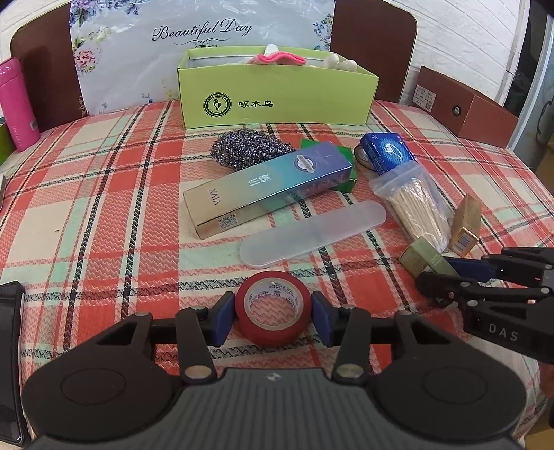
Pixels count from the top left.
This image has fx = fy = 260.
farther target (pixel (298, 16), pixel (376, 241)) = pixel (298, 16)
pixel (143, 238) camera distance = 20 centimeters
spatial distance pixel (494, 238) to pixel (376, 241) = 20 centimeters
pixel (275, 185) camera distance = 21 centimeters
